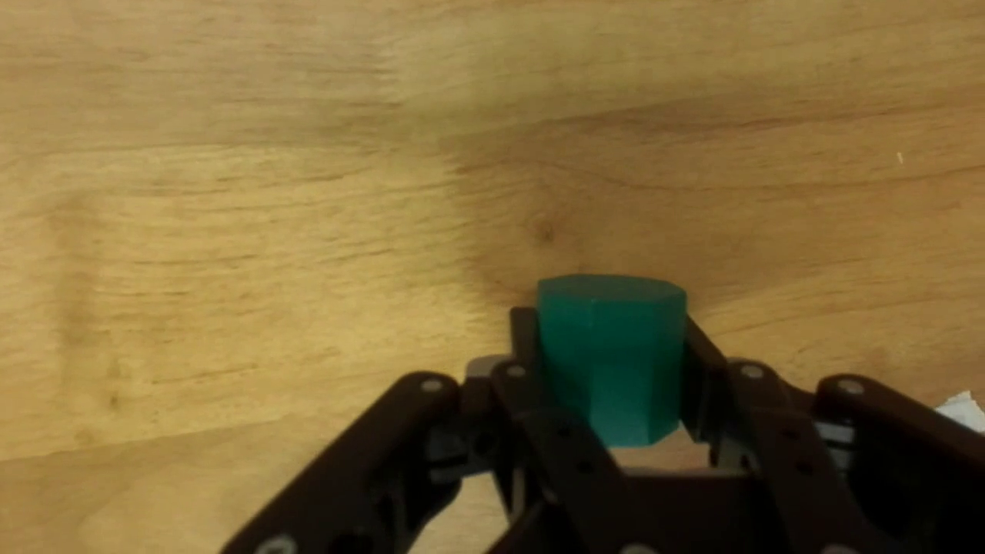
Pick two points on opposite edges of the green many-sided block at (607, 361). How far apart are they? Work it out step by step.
Real span ≈ 3.4 cm
Opposite edges: (544, 361), (682, 361)
Span in pixels = 682 − 544 = 138 px
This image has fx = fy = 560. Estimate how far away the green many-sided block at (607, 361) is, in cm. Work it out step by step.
Depth = focal length × real span / span in pixels = 560 × 3.4 / 138 = 13.8 cm
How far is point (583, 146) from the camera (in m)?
0.16
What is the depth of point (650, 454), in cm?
17.9
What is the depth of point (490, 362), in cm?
15.6
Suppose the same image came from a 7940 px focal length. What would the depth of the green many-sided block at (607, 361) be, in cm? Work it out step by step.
Depth = focal length × real span / span in pixels = 7940 × 3.4 / 138 = 195.6 cm
